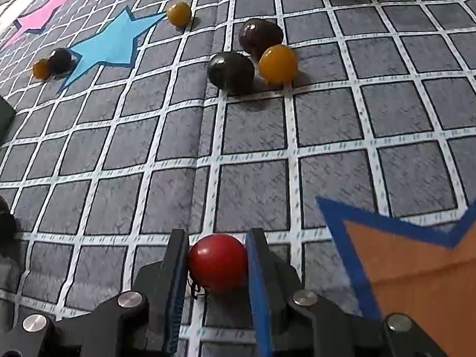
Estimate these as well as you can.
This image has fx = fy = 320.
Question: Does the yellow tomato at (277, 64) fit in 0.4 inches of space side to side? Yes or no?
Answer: No

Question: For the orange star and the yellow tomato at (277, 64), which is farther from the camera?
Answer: yellow tomato

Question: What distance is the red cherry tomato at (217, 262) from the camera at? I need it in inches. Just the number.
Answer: 4.3

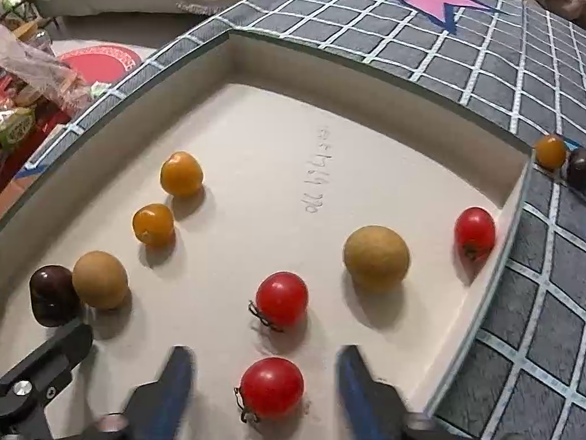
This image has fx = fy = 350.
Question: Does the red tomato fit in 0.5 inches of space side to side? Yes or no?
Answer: No

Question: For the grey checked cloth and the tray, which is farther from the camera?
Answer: tray

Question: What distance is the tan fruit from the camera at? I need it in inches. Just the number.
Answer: 5.1

